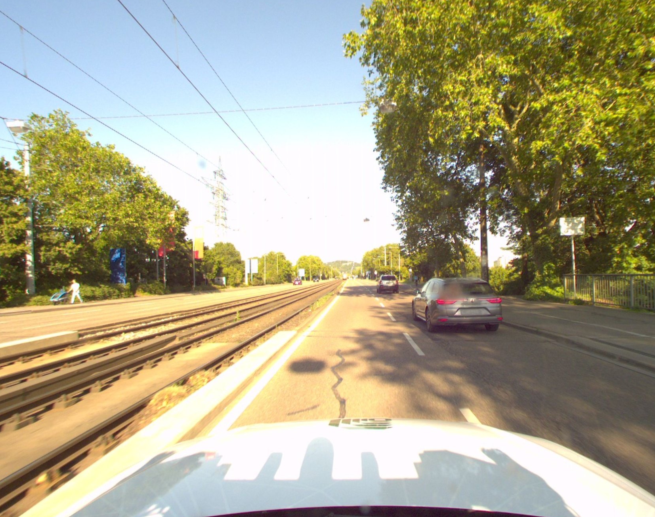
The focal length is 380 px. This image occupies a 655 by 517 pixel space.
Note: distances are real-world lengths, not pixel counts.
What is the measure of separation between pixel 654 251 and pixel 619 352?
11.6m

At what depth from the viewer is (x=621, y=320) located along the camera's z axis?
9972 mm

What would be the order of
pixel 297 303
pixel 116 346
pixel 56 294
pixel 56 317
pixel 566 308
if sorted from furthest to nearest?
pixel 56 294, pixel 297 303, pixel 56 317, pixel 566 308, pixel 116 346

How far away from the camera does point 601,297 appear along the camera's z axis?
48.9ft

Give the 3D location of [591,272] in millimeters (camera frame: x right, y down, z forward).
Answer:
(11858, 628, 16305)

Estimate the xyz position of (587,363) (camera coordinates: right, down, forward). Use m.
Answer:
(4.40, 1.75, 6.10)

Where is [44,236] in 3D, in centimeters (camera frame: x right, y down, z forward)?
(-2038, -150, 2965)

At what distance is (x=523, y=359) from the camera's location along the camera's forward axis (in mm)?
6582

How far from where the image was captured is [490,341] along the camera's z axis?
28.0 ft

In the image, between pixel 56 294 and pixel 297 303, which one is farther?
pixel 56 294

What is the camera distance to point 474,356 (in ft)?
22.9

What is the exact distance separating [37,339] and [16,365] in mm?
3377

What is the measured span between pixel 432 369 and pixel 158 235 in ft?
117

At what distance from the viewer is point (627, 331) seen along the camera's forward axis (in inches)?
324

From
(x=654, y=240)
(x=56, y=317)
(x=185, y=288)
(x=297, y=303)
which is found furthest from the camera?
(x=185, y=288)

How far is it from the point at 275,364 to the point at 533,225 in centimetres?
1689

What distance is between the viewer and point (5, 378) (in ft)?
24.3

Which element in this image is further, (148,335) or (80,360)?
(148,335)

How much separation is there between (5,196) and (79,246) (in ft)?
33.6

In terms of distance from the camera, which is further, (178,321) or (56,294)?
(56,294)

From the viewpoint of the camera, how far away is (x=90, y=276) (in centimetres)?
3624

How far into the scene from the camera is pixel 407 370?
6.15 meters

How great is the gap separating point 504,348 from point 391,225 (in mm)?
33160
